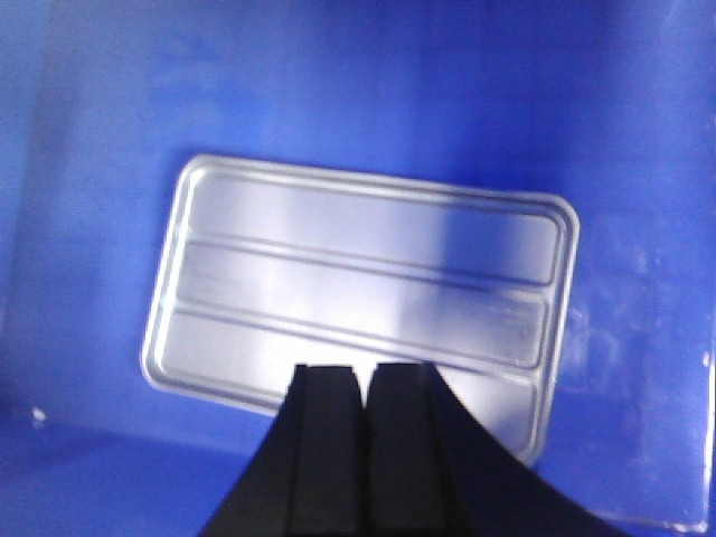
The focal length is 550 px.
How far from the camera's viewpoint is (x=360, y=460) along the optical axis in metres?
0.077

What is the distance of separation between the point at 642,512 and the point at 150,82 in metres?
0.365

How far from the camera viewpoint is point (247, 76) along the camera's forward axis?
33.6 cm

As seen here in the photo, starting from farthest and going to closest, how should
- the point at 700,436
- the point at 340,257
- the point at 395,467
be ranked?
the point at 340,257 → the point at 700,436 → the point at 395,467

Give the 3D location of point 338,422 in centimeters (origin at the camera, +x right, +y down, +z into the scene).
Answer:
(-0.3, 2.6, 8.5)

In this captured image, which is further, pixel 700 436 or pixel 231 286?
pixel 231 286

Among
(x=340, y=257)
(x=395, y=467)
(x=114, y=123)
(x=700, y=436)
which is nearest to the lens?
(x=395, y=467)

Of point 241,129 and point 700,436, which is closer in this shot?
point 700,436

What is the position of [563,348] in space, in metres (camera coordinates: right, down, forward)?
(0.098, 0.047, 0.266)

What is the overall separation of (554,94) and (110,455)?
0.990 feet

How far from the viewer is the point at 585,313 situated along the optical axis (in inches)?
10.88

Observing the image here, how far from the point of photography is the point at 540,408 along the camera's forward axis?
270mm

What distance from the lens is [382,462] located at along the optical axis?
7.7 cm

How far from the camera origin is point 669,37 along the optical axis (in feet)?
0.923

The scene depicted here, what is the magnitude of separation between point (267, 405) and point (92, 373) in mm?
108

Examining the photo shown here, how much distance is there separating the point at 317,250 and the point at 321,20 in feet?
0.451

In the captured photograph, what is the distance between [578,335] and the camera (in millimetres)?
272

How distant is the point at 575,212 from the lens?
28.4 centimetres

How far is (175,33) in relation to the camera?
0.353 meters

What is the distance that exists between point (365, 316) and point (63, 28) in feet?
0.919

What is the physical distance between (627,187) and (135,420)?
0.301 meters

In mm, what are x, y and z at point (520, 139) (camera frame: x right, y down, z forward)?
(86, -58, 291)
